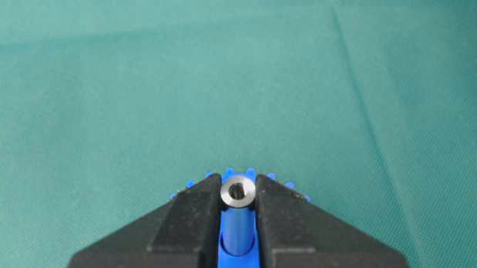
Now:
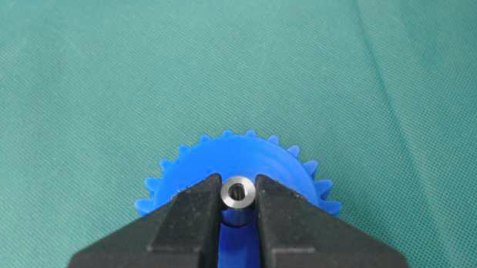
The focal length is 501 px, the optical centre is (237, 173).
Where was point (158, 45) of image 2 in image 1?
[168, 88]
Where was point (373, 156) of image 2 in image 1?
[360, 191]
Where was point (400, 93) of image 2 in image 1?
[385, 134]
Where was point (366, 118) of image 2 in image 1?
[354, 156]
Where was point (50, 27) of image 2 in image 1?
[70, 71]
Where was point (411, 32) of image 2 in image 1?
[396, 79]
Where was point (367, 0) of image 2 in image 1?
[356, 49]
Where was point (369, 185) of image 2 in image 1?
[357, 217]
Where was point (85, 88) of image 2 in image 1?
[101, 128]
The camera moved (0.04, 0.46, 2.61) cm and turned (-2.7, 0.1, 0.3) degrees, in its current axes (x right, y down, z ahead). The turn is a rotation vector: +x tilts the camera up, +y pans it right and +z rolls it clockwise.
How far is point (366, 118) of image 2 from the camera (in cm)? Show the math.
In image 1: (354, 156)
Lens distortion: small
Without the rotation = (354, 156) rotated by (2.7, -0.1, -0.3) degrees = (353, 132)
Shift in y = 132 - 118 = 14 px
Pixels from centre = 132 - 173 = -41 px
Depth = (focal length × move down - pixels from centre × move ahead) / shift = (501 × 0.46 - (-41) × 2.61) / 14 = (230.46 - (-107.01)) / 14 = 337.47 / 14 = 24.1 cm
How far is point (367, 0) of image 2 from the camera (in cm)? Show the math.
In image 1: (356, 49)
Lens distortion: small
Without the rotation = (356, 49) rotated by (2.7, -0.1, -0.3) degrees = (356, 23)
Shift in y = 23 - 0 = 23 px
Pixels from centre = 23 - 173 = -150 px
Depth = (focal length × move down - pixels from centre × move ahead) / shift = (501 × 0.46 - (-150) × 2.61) / 23 = (230.46 - (-391.5)) / 23 = 621.96 / 23 = 27.0 cm
